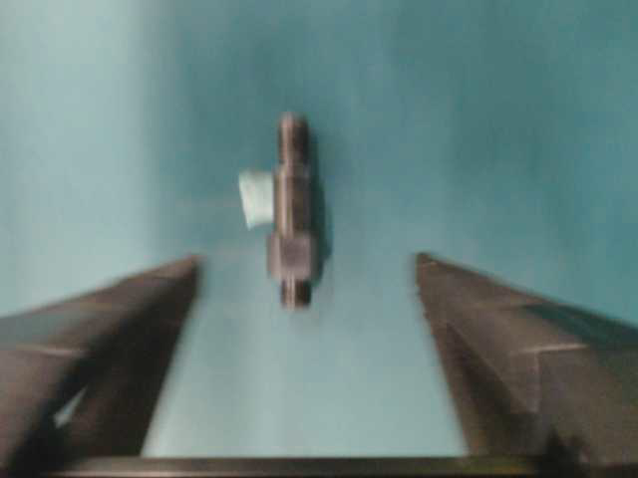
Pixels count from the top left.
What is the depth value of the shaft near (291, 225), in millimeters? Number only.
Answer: 221
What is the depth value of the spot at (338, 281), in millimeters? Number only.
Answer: 237
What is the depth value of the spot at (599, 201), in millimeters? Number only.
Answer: 241
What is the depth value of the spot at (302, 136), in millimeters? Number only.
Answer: 223
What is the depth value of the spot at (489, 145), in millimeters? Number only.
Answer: 231
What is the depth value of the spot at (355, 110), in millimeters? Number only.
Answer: 228
